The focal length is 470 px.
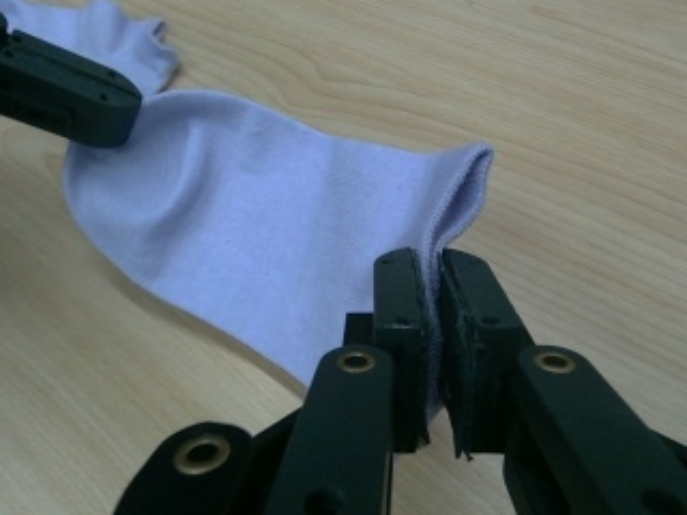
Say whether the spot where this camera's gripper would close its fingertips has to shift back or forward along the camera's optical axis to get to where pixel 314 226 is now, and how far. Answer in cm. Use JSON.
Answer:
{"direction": "forward", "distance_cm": 6.4}

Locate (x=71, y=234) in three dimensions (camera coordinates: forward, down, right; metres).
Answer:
(0.234, -0.011, -0.129)

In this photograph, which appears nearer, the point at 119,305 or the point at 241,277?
the point at 241,277

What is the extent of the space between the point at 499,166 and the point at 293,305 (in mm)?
111

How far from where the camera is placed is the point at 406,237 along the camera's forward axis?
0.406ft

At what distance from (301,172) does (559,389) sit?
0.464 feet

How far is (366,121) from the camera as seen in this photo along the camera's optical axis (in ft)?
0.776

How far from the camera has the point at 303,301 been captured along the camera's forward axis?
0.174 metres

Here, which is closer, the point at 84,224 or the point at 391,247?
the point at 391,247

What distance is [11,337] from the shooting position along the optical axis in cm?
20.9

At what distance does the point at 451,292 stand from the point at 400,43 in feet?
0.716

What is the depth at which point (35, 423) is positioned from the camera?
185 millimetres

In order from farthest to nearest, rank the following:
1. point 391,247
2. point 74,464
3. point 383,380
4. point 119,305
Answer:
1. point 119,305
2. point 74,464
3. point 391,247
4. point 383,380

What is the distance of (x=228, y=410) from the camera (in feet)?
0.565

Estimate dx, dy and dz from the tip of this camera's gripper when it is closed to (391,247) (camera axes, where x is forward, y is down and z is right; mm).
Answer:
(22, -9, -5)

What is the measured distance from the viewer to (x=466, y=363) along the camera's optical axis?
7.5 cm

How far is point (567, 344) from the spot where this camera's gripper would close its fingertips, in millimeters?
81

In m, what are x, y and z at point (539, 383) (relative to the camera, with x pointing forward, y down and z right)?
(0.062, 0.017, 0.027)

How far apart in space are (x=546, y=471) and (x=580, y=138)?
187mm

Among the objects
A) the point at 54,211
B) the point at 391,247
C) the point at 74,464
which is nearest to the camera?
the point at 391,247

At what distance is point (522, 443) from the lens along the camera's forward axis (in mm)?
65

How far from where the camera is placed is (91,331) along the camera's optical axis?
0.664ft

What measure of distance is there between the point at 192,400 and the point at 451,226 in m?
0.122

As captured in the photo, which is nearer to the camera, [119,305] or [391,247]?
[391,247]

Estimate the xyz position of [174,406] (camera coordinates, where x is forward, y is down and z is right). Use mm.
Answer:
(177, 55, -61)

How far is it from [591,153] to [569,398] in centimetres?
17.5

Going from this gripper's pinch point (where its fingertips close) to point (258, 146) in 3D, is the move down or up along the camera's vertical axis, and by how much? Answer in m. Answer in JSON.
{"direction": "up", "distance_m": 0.050}
